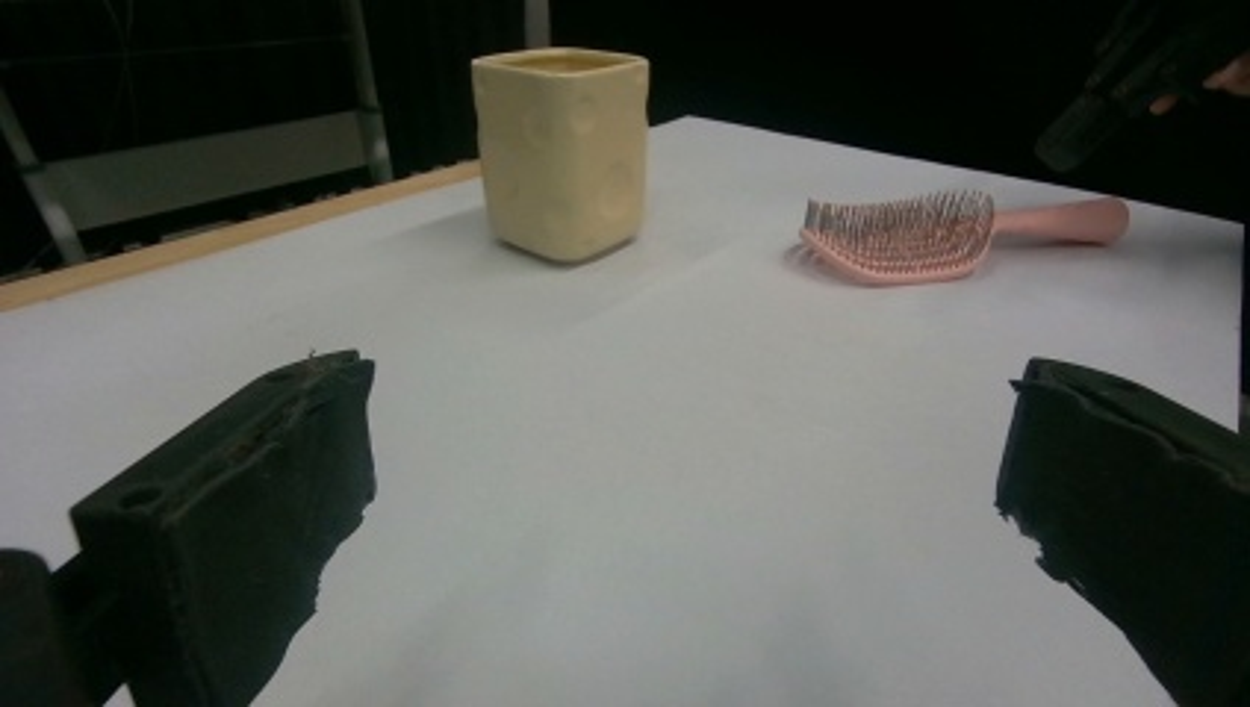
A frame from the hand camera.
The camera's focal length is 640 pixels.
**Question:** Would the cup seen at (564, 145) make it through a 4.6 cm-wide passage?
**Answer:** no

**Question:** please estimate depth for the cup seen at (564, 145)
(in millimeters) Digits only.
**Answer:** 344

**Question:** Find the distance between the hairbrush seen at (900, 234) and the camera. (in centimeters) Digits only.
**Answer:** 40

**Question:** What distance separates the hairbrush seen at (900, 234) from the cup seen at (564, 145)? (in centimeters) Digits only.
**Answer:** 21

